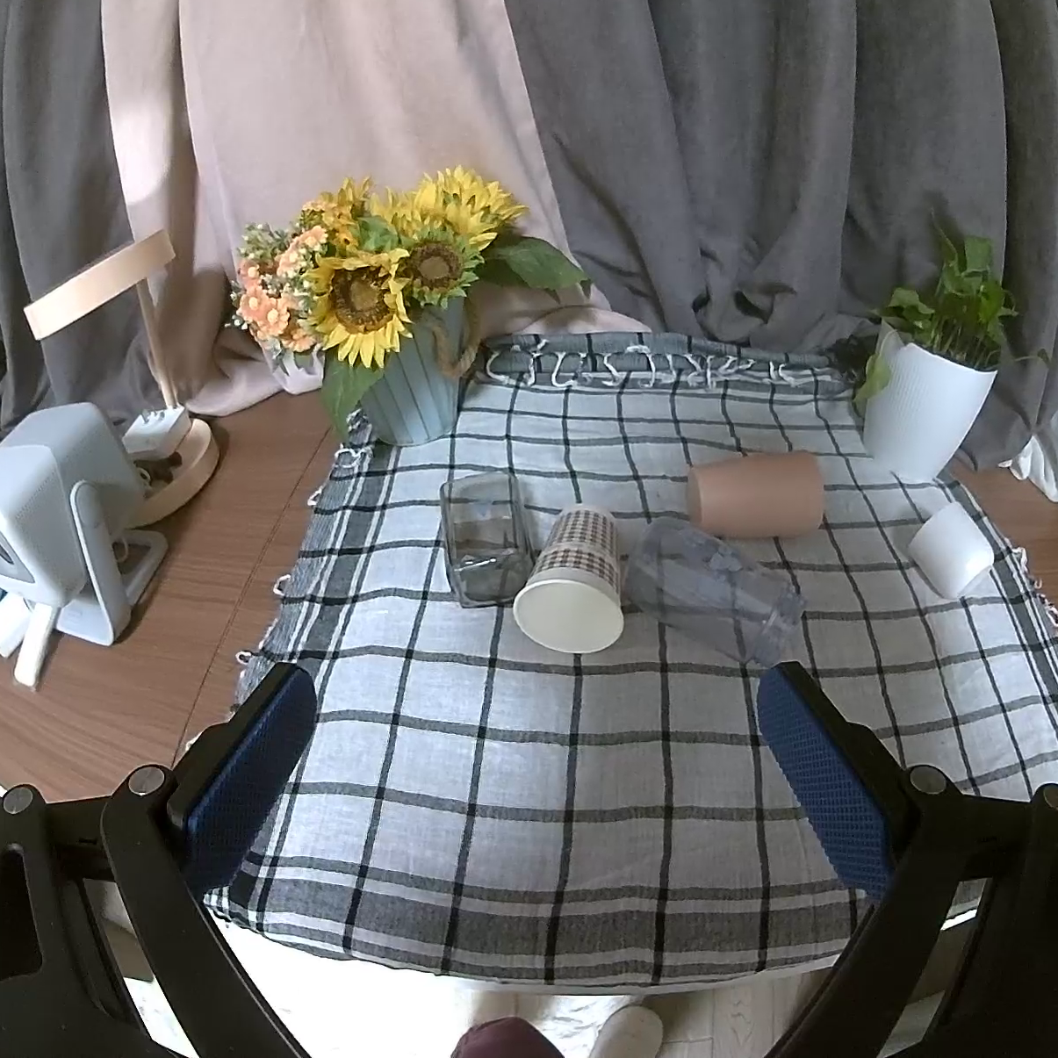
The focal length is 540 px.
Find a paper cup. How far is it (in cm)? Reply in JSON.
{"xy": [569, 600], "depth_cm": 34.2}
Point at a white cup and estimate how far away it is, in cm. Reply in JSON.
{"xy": [949, 549], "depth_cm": 35.7}
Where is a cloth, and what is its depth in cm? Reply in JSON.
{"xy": [496, 807], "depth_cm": 29.4}
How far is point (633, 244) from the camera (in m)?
0.56
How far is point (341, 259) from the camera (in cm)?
35.5
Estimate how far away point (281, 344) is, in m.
0.38
